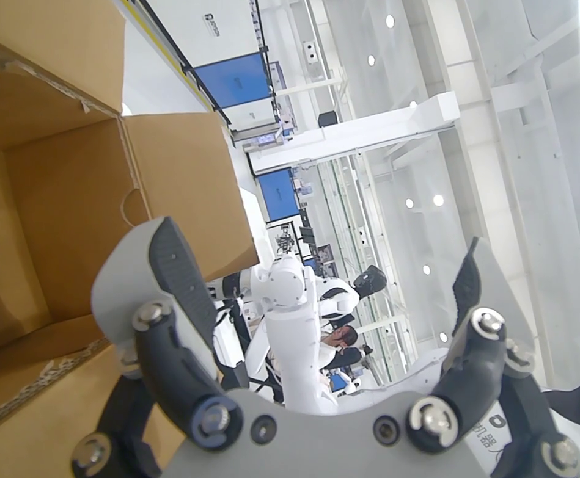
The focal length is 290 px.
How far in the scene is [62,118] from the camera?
0.328 meters

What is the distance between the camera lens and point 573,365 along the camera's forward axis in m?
4.531

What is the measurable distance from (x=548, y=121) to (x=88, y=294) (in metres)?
5.564

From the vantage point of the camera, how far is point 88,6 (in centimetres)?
28.4

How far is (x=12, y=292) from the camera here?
0.343 meters

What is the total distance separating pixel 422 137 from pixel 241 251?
6201 mm

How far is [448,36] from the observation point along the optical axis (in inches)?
168.69

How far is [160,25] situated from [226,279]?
3.341 m

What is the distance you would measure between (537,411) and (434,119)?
5801 millimetres

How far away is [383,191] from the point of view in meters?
7.078

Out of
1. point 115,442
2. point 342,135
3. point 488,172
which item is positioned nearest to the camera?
point 115,442

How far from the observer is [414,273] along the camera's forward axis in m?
6.911

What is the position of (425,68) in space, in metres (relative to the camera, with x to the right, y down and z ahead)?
(2.483, -3.179, 4.966)

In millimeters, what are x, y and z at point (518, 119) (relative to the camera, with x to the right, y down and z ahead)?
(3702, -1942, 4172)

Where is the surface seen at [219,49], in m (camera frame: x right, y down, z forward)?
(-0.827, -2.198, 3.337)

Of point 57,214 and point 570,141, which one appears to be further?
point 570,141

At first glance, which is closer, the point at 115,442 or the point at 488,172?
the point at 115,442

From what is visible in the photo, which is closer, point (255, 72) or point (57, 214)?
point (57, 214)

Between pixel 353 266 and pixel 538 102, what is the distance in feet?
16.435

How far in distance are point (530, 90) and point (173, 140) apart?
5.524 m

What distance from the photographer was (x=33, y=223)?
375 millimetres

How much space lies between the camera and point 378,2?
5.305m

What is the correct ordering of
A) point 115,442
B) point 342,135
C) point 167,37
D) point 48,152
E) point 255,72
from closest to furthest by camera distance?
point 115,442
point 48,152
point 167,37
point 255,72
point 342,135
